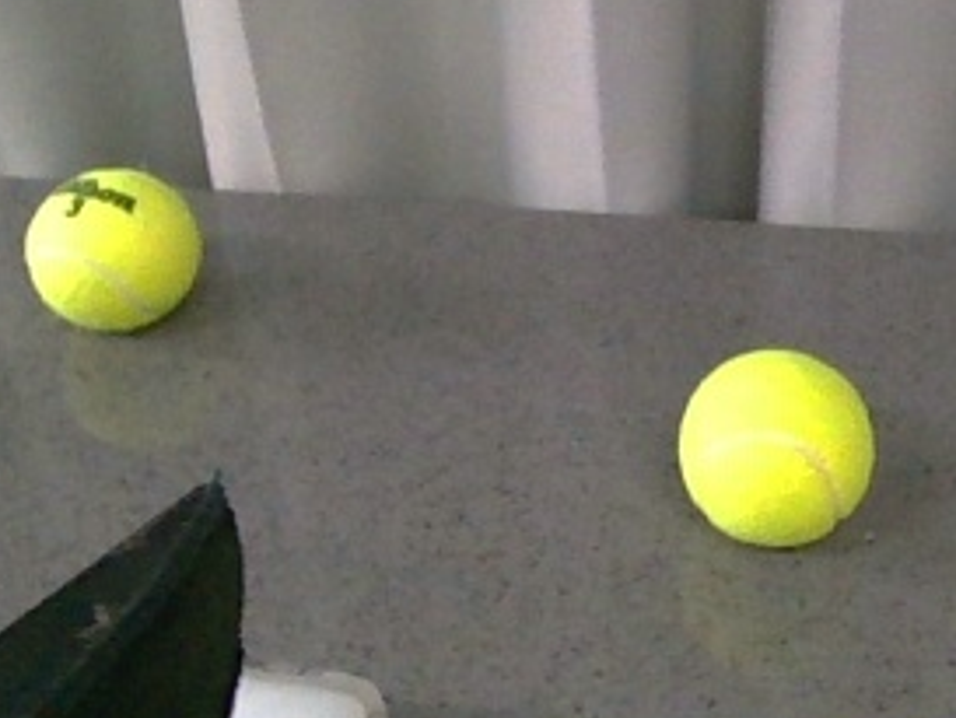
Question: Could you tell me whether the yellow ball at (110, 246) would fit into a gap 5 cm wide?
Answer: no

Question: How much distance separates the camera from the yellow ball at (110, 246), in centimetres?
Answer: about 57.2 cm

